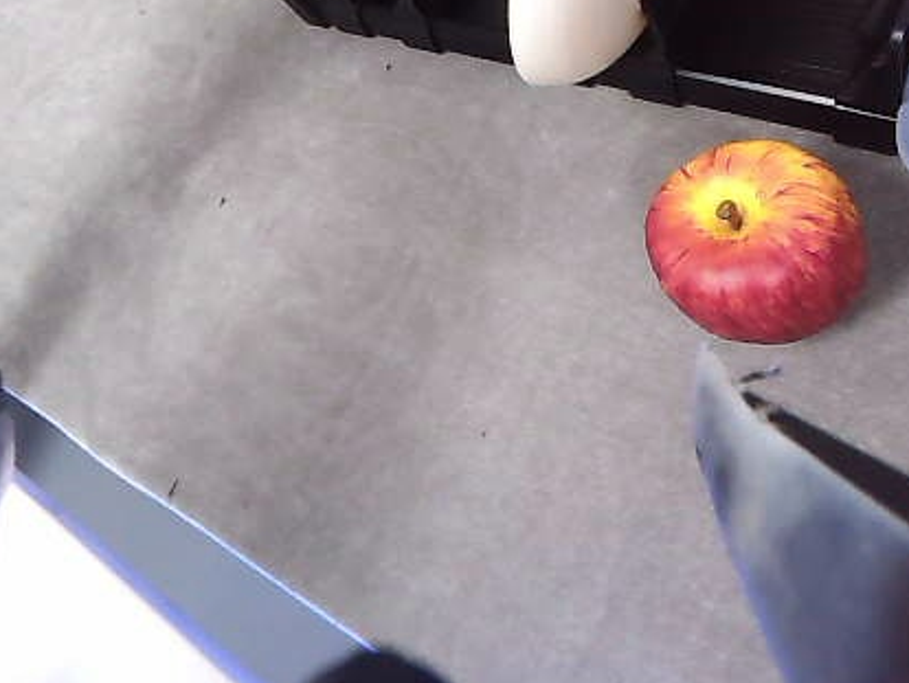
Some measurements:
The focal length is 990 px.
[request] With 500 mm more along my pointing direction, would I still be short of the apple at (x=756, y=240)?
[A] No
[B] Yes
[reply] [A]
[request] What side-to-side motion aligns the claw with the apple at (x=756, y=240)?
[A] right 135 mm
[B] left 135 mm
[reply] [A]
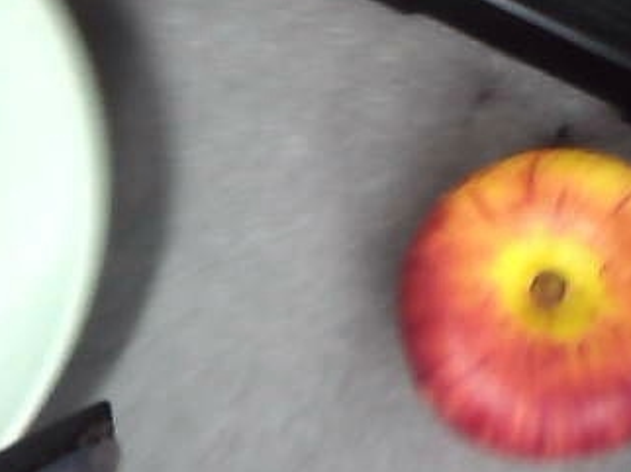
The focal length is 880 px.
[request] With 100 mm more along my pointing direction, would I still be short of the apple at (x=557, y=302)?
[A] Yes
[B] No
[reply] [B]
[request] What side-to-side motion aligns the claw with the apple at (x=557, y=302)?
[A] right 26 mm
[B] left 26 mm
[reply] [A]
